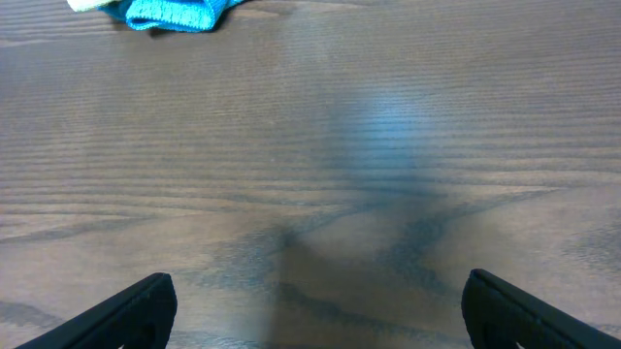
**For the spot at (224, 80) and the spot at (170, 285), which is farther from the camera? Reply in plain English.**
Measured from the camera, the farther of the spot at (224, 80) and the spot at (170, 285) is the spot at (224, 80).

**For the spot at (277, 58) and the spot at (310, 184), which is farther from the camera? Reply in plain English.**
Measured from the camera, the farther of the spot at (277, 58) and the spot at (310, 184) is the spot at (277, 58).

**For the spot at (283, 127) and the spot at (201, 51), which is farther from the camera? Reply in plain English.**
Measured from the camera, the farther of the spot at (283, 127) and the spot at (201, 51) is the spot at (201, 51).

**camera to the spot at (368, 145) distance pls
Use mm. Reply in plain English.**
The spot at (368, 145) is at a depth of 211 millimetres.

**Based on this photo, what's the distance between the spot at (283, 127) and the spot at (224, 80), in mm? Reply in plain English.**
The distance from the spot at (283, 127) to the spot at (224, 80) is 68 millimetres.

